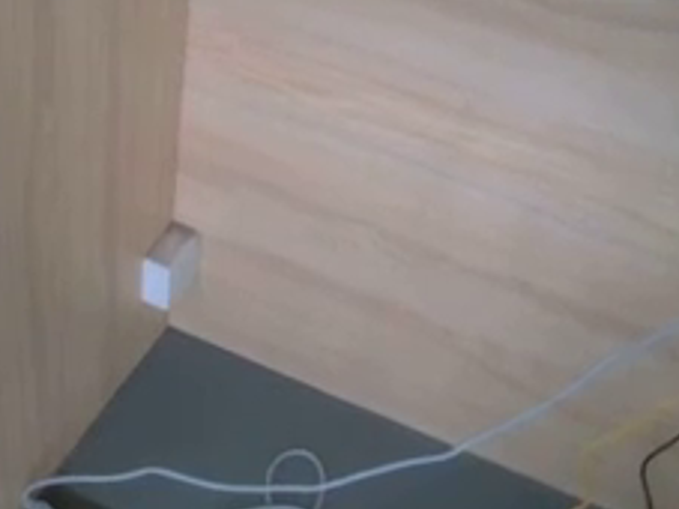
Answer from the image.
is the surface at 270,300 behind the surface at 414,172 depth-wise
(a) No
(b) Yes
(b) Yes
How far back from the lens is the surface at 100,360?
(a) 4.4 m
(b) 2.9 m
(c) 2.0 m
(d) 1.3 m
(d) 1.3 m
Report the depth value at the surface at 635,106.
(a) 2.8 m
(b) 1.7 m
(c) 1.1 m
(c) 1.1 m
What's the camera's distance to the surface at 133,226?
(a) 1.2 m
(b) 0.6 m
(a) 1.2 m
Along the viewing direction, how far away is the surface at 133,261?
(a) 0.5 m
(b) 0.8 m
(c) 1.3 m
(c) 1.3 m
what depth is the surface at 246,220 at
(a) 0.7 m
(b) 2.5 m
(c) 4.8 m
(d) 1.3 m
(d) 1.3 m
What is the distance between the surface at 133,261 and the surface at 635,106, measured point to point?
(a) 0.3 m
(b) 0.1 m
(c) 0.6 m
(c) 0.6 m
